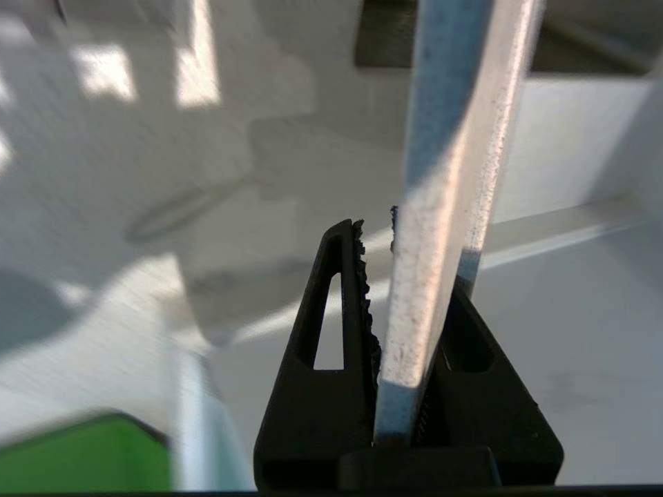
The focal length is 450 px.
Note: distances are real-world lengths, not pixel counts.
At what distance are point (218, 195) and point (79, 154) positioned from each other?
0.082 meters

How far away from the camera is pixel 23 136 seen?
22.1 centimetres

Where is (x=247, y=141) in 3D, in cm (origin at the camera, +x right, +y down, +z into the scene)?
(-5.2, -6.6, 27.5)

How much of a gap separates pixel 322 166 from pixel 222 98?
3.45 inches

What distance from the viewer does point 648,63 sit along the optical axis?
1.577ft

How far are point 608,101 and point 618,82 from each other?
20mm

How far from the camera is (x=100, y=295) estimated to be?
11.90 inches

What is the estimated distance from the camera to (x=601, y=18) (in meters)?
0.511

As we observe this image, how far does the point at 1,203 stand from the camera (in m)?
0.236

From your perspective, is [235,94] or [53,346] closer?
[235,94]

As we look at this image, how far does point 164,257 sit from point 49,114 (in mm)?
111

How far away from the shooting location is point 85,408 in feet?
1.203

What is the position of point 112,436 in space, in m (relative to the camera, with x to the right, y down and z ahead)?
(-0.194, 0.167, 0.392)

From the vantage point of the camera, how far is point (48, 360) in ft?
1.047

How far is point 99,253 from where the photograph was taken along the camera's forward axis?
280 mm

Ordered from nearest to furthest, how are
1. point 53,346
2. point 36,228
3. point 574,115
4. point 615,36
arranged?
point 36,228 < point 53,346 < point 574,115 < point 615,36

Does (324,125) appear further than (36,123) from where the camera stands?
Yes

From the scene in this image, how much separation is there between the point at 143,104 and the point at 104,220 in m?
0.077

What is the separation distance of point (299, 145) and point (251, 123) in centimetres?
3.8

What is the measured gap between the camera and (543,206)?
0.511 metres

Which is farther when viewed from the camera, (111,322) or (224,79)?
(111,322)

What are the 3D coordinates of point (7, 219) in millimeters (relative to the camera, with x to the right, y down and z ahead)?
(-178, -16, 242)

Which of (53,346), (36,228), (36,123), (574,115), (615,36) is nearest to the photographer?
(36,123)
